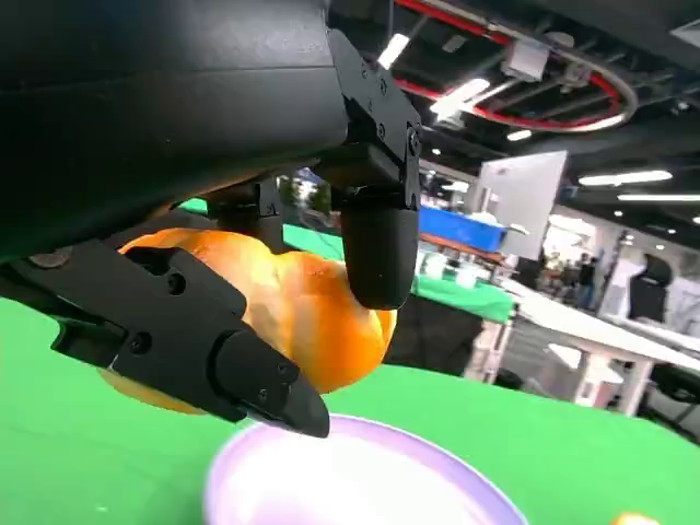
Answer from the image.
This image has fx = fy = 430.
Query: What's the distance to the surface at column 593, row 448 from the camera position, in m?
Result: 0.474 meters
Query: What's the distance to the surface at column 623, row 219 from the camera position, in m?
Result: 5.217 meters
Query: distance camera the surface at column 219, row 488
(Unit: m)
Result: 0.230 meters
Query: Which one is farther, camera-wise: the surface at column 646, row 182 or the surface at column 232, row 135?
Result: the surface at column 646, row 182
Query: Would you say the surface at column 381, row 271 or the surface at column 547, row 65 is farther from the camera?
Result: the surface at column 547, row 65
